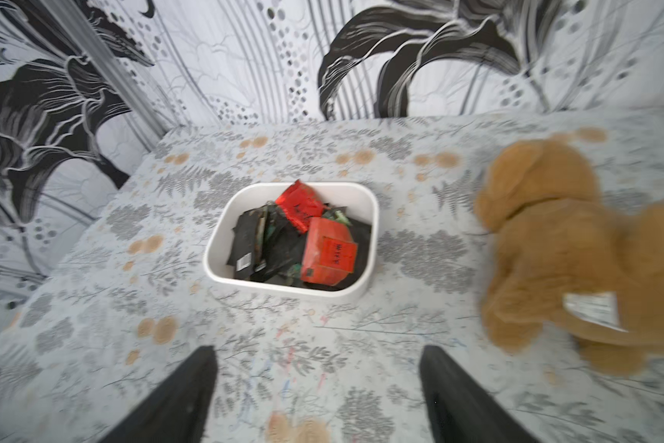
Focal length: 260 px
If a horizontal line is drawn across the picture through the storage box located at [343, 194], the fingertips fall below it.
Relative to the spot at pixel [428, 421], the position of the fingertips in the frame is higher.
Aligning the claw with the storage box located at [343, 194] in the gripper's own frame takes 3.5 cm to the right and 6.5 cm down.
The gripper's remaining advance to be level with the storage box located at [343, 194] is 30.2 cm.
